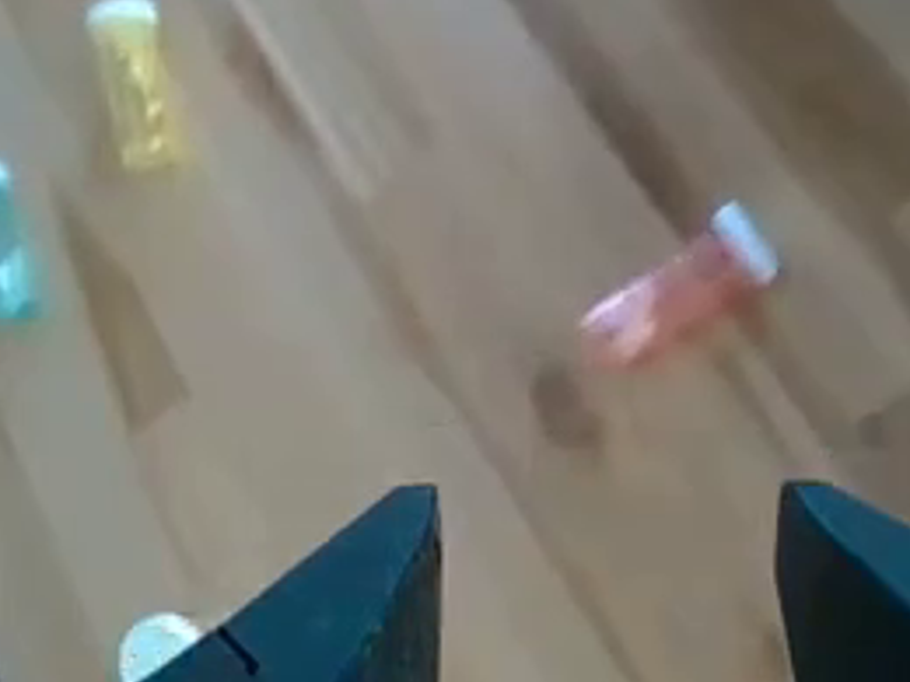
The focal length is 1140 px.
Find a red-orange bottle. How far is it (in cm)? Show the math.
Position in the image: (719, 274)
Edges: (598, 359), (759, 235)
Size in pixels = sqrt((759 - 598)^2 + (359 - 235)^2) = 203 px
True size: about 6.7 cm
Distance from the camera = focal length * true size / size in pixels = 1140 * 6.7 / 203 = 37.6 cm
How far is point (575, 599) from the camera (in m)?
0.37
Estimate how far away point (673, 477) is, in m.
0.37
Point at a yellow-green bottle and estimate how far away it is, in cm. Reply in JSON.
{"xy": [120, 19], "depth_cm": 44.8}
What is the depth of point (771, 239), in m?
0.37
